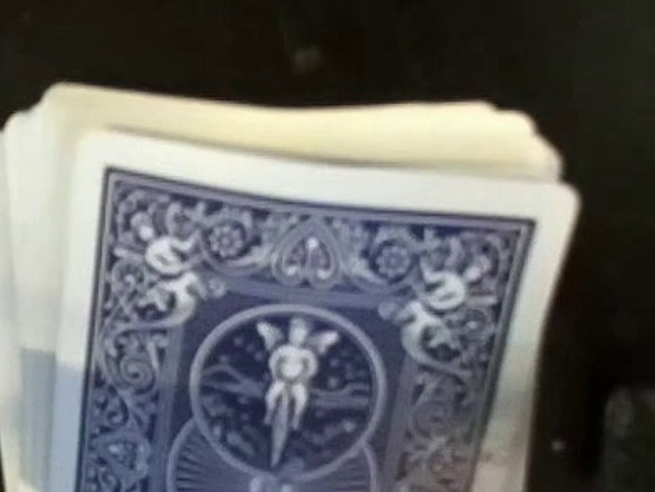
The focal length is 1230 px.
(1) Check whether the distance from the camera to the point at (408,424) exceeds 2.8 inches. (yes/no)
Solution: Yes
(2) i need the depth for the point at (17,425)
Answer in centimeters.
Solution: 17.9 centimeters
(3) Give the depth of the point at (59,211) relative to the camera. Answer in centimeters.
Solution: 16.7 centimeters
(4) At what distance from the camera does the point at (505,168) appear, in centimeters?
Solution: 16.6 centimeters
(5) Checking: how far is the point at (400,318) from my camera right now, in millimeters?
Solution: 172 millimeters
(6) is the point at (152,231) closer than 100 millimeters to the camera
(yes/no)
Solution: No
